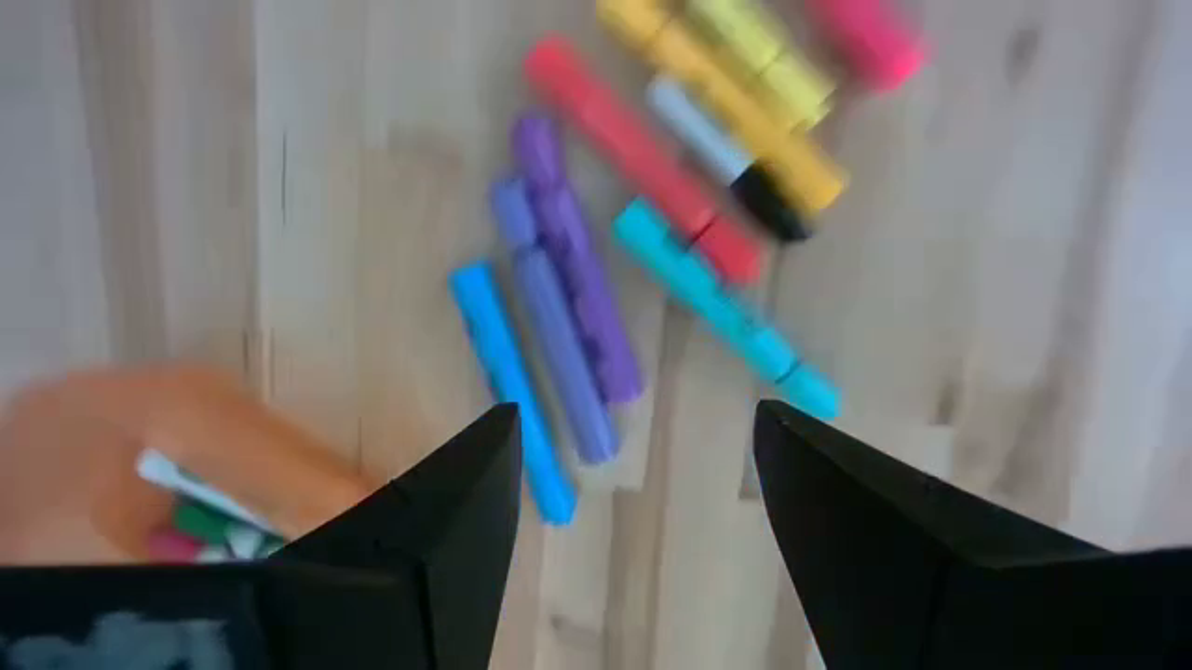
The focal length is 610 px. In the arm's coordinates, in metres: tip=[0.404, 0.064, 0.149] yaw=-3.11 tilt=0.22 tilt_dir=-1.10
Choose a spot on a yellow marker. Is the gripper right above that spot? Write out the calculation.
Yellow marker: at (751, 36)
Going straight down, the gripper lands at: (652, 319)
Offset right in the picture ≈ 0.035 m
Offset up in the picture ≈ 0.108 m
Picture right, in the arm's axes = (cos(yaw), sin(yaw)) = (cos(-3.11), sin(-3.11)) = (-1.000, -0.032)
Picture up, in the arm's axes = (-sin(yaw), cos(yaw)) = (0.032, -1.000)
Move = offset right × picture right + offset up × picture up = 0.035 × (-1.000, -0.032) + 0.108 × (0.032, -1.000) = (-0.032, -0.109) m
Target = tip + move = (0.404, 0.064) + (-0.032, -0.109) = (0.372, -0.045) m
Distance to move = √((-0.032)² + (-0.109)²) = 0.114 m
Lined up (within 0.02 m)? 0.114 ≥ 0.02, so no
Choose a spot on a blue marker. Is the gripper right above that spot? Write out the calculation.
Blue marker: at (474, 287)
Going straight down, the gripper lands at: (652, 319)
Offset right in the picture ≈ -0.072 m
Offset up in the picture ≈ 0.014 m
Picture right, in the arm's axes = (cos(yaw), sin(yaw)) = (cos(-3.11), sin(-3.11)) = (-1.000, -0.032)
Picture up, in the arm's axes = (-sin(yaw), cos(yaw)) = (0.032, -1.000)
Move = offset right × picture right + offset up × picture up = -0.072 × (-1.000, -0.032) + 0.014 × (0.032, -1.000) = (0.072, -0.012) m
Target = tip + move = (0.404, 0.064) + (0.072, -0.012) = (0.476, 0.052) m
Distance to move = √(0.072² + (-0.012)²) = 0.073 m
Lined up (within 0.02 m)? 0.073 ≥ 0.02, so no
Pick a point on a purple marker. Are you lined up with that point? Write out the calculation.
Purple marker: at (535, 136)
Going straight down, the gripper lands at: (652, 319)
Offset right in the picture ≈ -0.046 m
Offset up in the picture ≈ 0.073 m
Picture right, in the arm's axes = (cos(yaw), sin(yaw)) = (cos(-3.11), sin(-3.11)) = (-1.000, -0.032)
Picture up, in the arm's axes = (-sin(yaw), cos(yaw)) = (0.032, -1.000)
Move = offset right × picture right + offset up × picture up = -0.046 × (-1.000, -0.032) + 0.073 × (0.032, -1.000) = (0.048, -0.072) m
Target = tip + move = (0.404, 0.064) + (0.048, -0.072) = (0.452, -0.008) m
Distance to move = √(0.048² + (-0.072)²) = 0.087 m
Lined up (within 0.02 m)? 0.087 ≥ 0.02, so no
